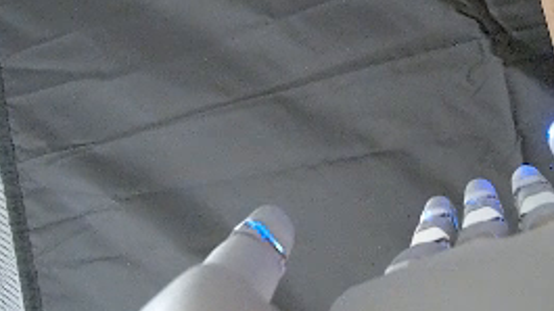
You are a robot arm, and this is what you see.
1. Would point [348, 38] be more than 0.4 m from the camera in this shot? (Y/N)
Y.
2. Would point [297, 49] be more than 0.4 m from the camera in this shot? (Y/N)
Y.
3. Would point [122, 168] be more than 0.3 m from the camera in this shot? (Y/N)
Y.
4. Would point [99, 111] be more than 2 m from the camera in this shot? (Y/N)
N.
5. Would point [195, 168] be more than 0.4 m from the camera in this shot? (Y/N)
Y.
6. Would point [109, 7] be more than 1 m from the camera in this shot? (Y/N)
N.
